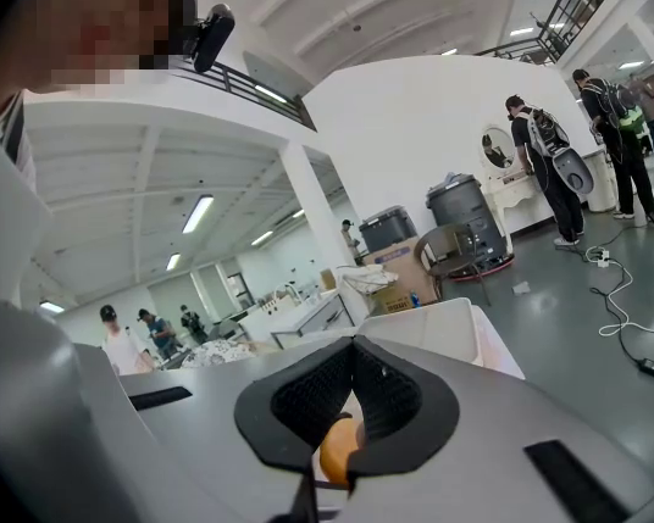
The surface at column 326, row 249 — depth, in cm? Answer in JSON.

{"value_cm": 202.0}

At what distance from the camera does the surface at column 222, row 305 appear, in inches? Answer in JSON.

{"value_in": 205.6}

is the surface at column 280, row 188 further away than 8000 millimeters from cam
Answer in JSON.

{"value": false}

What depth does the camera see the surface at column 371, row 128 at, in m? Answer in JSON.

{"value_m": 2.141}

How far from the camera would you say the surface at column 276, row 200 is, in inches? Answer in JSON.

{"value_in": 162.8}

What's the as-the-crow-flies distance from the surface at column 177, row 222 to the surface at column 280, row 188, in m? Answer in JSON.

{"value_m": 2.010}

